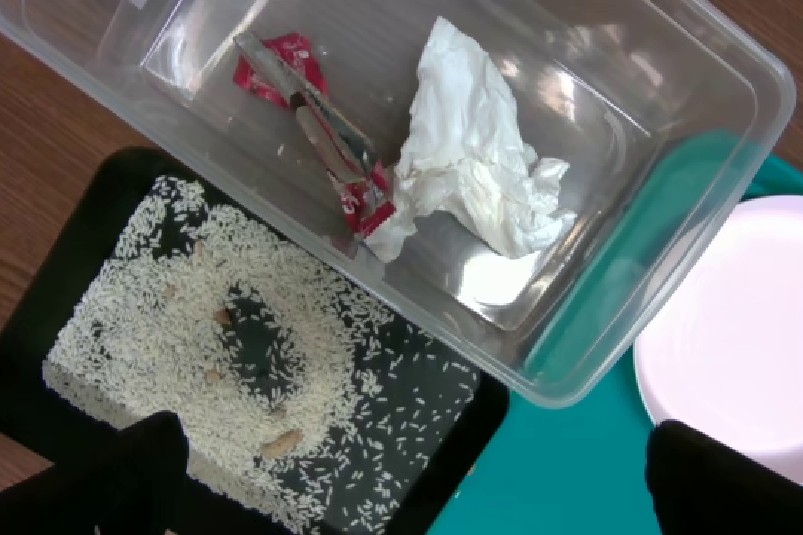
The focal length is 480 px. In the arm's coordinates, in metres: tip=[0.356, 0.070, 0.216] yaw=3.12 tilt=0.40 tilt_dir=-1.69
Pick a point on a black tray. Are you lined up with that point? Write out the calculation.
Black tray: at (23, 409)
Spot straight below the gripper: (404, 302)
Offset right in the image ~ -0.237 m
Offset up in the image ~ -0.068 m
Image right, in the arm's axes = (cos(yaw), sin(yaw)) = (cos(3.12), sin(3.12)) = (-1.000, 0.022)
Image up, in the arm's axes = (-sin(yaw), cos(yaw)) = (-0.022, -1.000)
Move = offset right * image right + offset up * image up = -0.237 * (-1.000, 0.022) + (-0.068) * (-0.022, -1.000) = (0.238, 0.063) m
New position = tip + move = (0.356, 0.070) + (0.238, 0.063) = (0.594, 0.133) m
Distance to move = sqrt(0.238**2 + 0.063**2) = 0.246 m
Lined up (within 0.02 m)? 0.246 >= 0.02, so no
